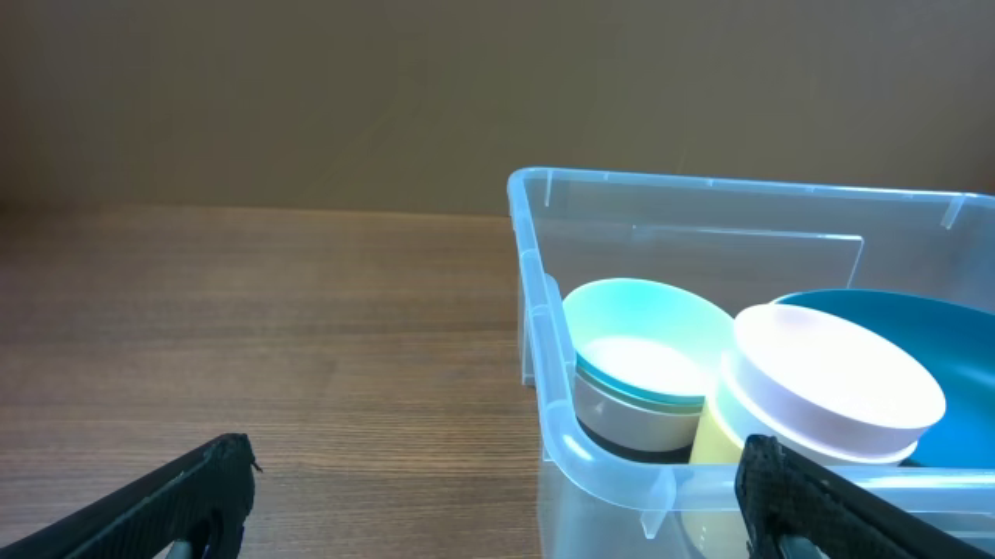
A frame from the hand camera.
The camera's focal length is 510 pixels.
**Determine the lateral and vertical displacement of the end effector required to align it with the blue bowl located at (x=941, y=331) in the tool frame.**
In the end effector's frame, pointing the fingers straight at the blue bowl located at (x=941, y=331) calls for a shift of 31.0 cm to the right and 11.3 cm down.

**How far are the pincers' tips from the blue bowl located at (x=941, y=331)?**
Measured from the fingertips, the blue bowl located at (x=941, y=331) is 40.1 cm away.

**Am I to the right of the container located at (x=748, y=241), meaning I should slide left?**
no

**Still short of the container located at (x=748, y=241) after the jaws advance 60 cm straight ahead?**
no

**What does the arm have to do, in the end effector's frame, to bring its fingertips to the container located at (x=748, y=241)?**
The TCP reaches the container located at (x=748, y=241) after a tool-frame translation of 19.6 cm to the right, 7.3 cm down and 29.7 cm forward.

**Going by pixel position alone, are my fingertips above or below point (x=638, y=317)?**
In the image, the fingertips are below point (x=638, y=317).

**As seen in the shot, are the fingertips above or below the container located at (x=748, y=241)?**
The fingertips appear below the container located at (x=748, y=241) in the shot.

